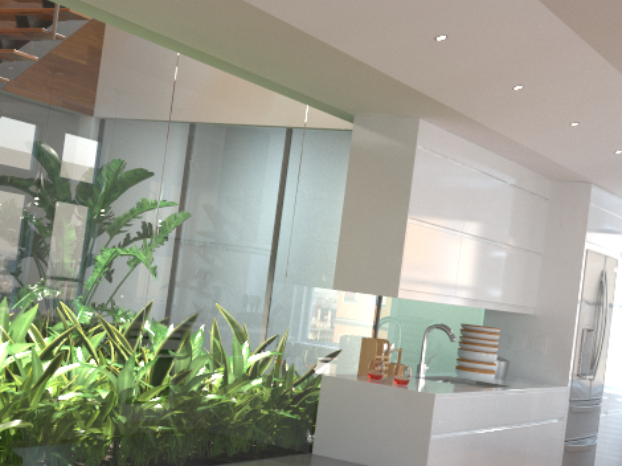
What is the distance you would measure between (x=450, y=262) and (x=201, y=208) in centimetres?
213

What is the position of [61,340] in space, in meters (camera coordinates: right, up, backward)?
(-0.98, -0.42, -4.55)

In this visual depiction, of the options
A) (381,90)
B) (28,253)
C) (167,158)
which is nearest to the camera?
(28,253)

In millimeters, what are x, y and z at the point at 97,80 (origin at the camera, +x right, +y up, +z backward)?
(-844, 604, -4595)

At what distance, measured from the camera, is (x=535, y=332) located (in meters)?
8.55

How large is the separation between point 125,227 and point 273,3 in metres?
1.19

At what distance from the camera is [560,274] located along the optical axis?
851 centimetres

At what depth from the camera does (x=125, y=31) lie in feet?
15.5

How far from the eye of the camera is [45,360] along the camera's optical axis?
14.7 feet

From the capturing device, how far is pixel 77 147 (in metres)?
4.53

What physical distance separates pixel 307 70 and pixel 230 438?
1827 millimetres

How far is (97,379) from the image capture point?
15.6 ft

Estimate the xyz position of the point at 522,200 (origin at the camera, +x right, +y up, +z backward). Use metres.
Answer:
(1.42, 0.22, -8.03)

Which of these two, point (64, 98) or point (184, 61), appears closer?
point (64, 98)

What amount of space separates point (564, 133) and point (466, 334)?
172cm

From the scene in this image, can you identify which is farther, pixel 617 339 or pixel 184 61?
pixel 617 339

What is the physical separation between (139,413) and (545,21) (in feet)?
7.85

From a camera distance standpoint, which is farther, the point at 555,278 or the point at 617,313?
the point at 617,313

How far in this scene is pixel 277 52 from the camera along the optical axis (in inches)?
198

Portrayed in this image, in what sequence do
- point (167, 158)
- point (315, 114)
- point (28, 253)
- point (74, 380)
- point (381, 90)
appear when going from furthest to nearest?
point (315, 114)
point (381, 90)
point (167, 158)
point (74, 380)
point (28, 253)

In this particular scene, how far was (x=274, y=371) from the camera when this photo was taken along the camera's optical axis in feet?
19.9

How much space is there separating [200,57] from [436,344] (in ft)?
11.3

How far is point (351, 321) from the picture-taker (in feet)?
22.3
